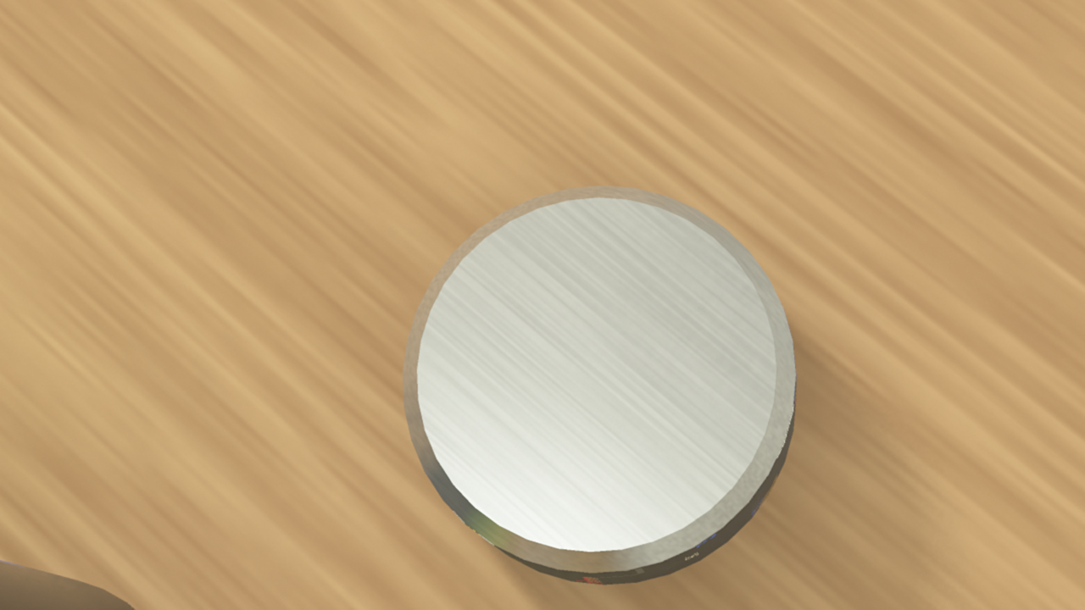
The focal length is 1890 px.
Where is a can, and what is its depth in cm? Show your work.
Pixel: (602, 384)
Opposite edges: (599, 185), (599, 584)
Span in pixels = 584 - 185 = 399 px
Physical span ≈ 8.6 cm
Depth = focal length × physical span / span in pixels = 1890 × 8.6 / 399 = 40.7 cm
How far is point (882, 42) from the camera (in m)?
0.45
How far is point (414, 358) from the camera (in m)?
0.41
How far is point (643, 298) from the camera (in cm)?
40.5
